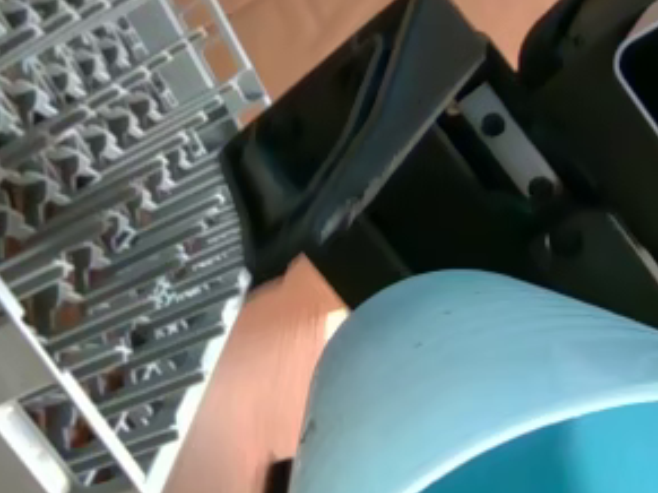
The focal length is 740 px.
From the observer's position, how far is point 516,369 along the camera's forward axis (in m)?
0.085

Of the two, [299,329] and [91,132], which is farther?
[299,329]

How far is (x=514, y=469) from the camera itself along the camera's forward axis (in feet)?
0.483

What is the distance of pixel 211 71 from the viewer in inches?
26.92

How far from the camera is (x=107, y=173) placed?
546mm

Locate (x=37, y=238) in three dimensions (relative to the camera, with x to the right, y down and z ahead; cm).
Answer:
(-18.5, -0.5, 45.4)

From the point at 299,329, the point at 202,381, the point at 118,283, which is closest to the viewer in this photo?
the point at 202,381

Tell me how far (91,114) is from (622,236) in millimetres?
443

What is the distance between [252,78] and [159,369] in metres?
0.337

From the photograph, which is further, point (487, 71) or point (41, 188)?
point (41, 188)

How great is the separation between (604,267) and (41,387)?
23.4 cm

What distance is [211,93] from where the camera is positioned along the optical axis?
2.227 ft

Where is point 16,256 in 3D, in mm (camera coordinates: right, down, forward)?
(-187, 6, 429)

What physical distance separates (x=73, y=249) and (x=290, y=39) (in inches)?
16.54

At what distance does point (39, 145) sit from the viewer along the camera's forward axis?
476 mm

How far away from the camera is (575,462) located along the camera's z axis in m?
0.143

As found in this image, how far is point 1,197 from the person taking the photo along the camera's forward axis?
434mm

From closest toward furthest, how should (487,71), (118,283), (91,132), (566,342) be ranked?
(566,342) < (487,71) < (118,283) < (91,132)

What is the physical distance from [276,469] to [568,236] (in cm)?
54.6

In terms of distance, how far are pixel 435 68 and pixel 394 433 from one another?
3.24 inches

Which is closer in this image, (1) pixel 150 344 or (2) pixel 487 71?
(2) pixel 487 71

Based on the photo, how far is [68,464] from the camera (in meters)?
0.331

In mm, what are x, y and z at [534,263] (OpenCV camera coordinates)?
(49, 4, 181)
